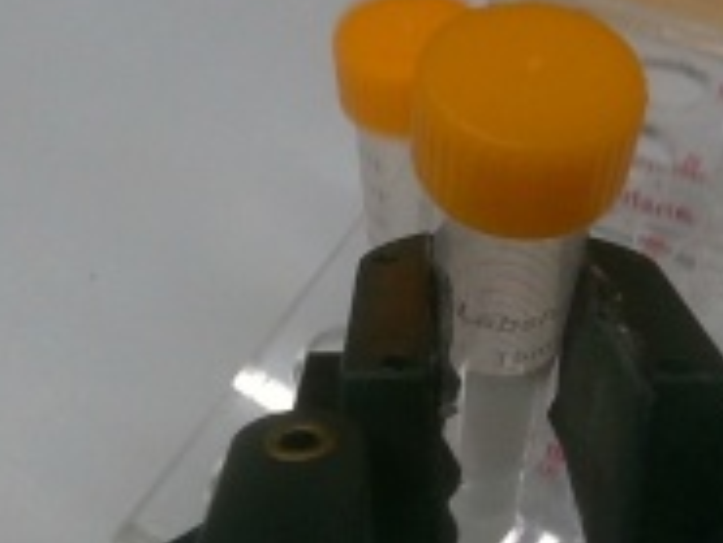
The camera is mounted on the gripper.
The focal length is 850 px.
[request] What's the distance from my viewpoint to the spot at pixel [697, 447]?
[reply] 2.9 inches.
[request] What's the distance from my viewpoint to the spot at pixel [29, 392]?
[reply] 8.9 inches.
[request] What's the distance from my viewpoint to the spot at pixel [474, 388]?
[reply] 3.8 inches.
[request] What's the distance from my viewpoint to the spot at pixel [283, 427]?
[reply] 2.9 inches.
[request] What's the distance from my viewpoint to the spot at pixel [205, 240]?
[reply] 10.0 inches.
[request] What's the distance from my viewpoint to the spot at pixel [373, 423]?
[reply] 3.0 inches.
